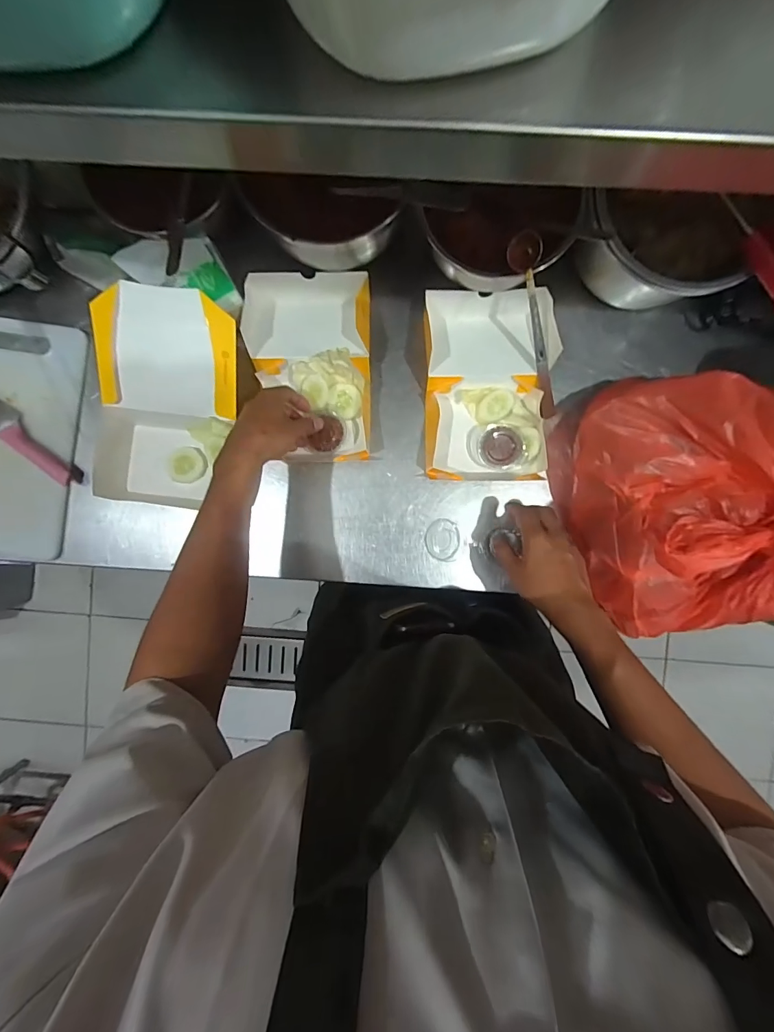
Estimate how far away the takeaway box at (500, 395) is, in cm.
56.1
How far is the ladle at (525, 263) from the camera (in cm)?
52.2
